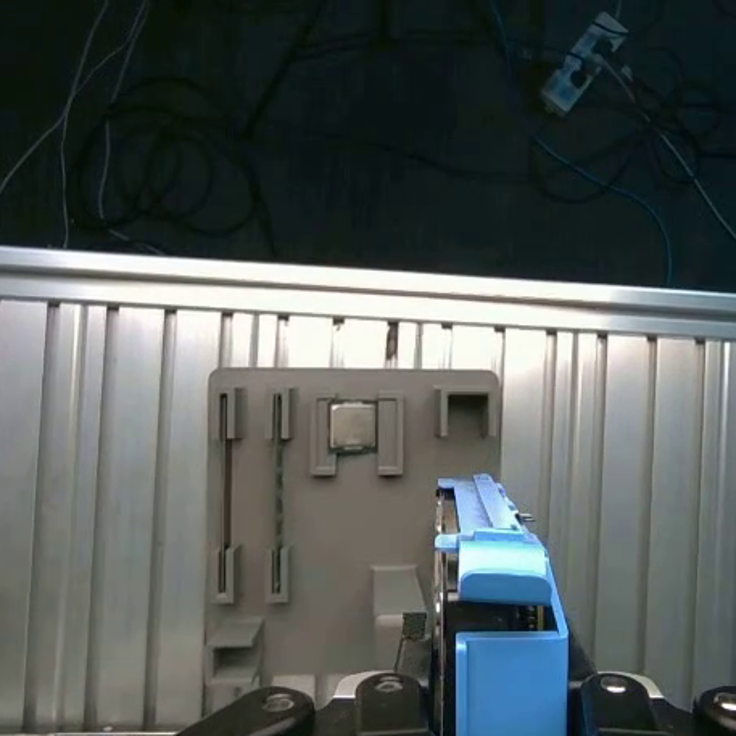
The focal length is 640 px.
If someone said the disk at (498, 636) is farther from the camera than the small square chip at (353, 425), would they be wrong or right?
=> Wrong.
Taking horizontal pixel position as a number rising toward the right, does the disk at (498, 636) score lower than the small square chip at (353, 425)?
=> No.
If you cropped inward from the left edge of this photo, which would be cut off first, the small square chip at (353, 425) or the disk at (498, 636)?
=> The small square chip.
